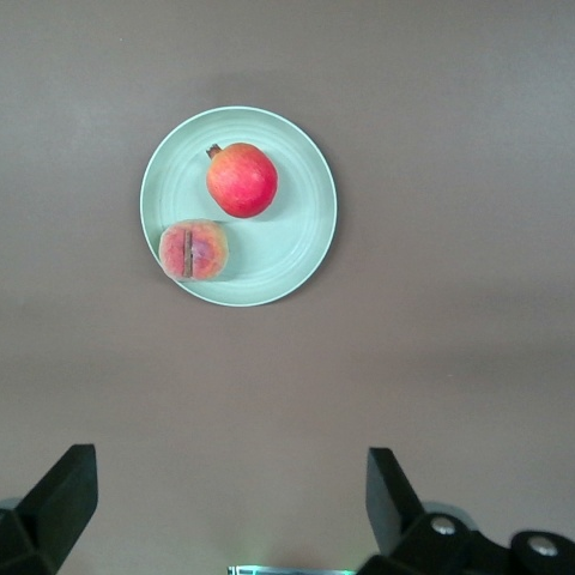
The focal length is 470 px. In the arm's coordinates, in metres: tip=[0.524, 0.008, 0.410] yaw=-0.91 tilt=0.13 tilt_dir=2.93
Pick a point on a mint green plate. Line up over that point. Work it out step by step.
Mint green plate: pixel (278, 246)
Going straight down, the gripper lands at: (287, 273)
Gap right in the picture ~ -0.012 m
Gap up in the picture ~ 0.032 m
Picture right, in the arm's axes = (cos(yaw), sin(yaw)) = (cos(-0.91), sin(-0.91)) = (0.614, -0.790)
Picture up, in the arm's axes = (-sin(yaw), cos(yaw)) = (0.790, 0.614)
Move = gap right * picture right + gap up * picture up = -0.012 * (0.614, -0.790) + 0.032 * (0.790, 0.614) = (0.018, 0.029) m
New position = tip + move = (0.524, 0.008) + (0.018, 0.029) = (0.542, 0.037) m
Length of the move = sqrt(0.018**2 + 0.029**2) = 0.034 m
Lined up before the move (within 0.02 m)? 0.034 >= 0.02, so no
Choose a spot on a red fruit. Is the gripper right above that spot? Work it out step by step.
Red fruit: pixel (241, 180)
Going straight down, the gripper lands at: (287, 273)
Gap right in the picture ~ -0.045 m
Gap up in the picture ~ 0.106 m
Picture right, in the arm's axes = (cos(yaw), sin(yaw)) = (cos(-0.91), sin(-0.91)) = (0.614, -0.790)
Picture up, in the arm's axes = (-sin(yaw), cos(yaw)) = (0.790, 0.614)
Move = gap right * picture right + gap up * picture up = -0.045 * (0.614, -0.790) + 0.106 * (0.790, 0.614) = (0.056, 0.101) m
New position = tip + move = (0.524, 0.008) + (0.056, 0.101) = (0.580, 0.109) m
Length of the move = sqrt(0.056**2 + 0.101**2) = 0.115 m
Lined up (within 0.02 m)? 0.115 >= 0.02, so no
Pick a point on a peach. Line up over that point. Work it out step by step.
Peach: pixel (193, 244)
Going straight down, the gripper lands at: (287, 273)
Gap right in the picture ~ -0.100 m
Gap up in the picture ~ 0.040 m
Picture right, in the arm's axes = (cos(yaw), sin(yaw)) = (cos(-0.91), sin(-0.91)) = (0.614, -0.790)
Picture up, in the arm's axes = (-sin(yaw), cos(yaw)) = (0.790, 0.614)
Move = gap right * picture right + gap up * picture up = -0.100 * (0.614, -0.790) + 0.040 * (0.790, 0.614) = (-0.030, 0.104) m
New position = tip + move = (0.524, 0.008) + (-0.030, 0.104) = (0.494, 0.112) m
Length of the move = sqrt((-0.030)**2 + 0.104**2) = 0.108 m
Lined up before the move (within 0.02 m)? 0.108 >= 0.02, so no
